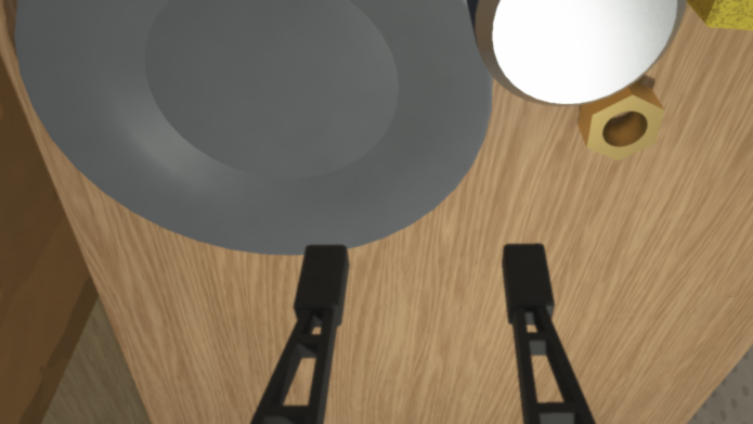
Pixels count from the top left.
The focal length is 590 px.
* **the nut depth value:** 330 mm
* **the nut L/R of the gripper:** right
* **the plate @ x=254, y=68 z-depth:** 290 mm
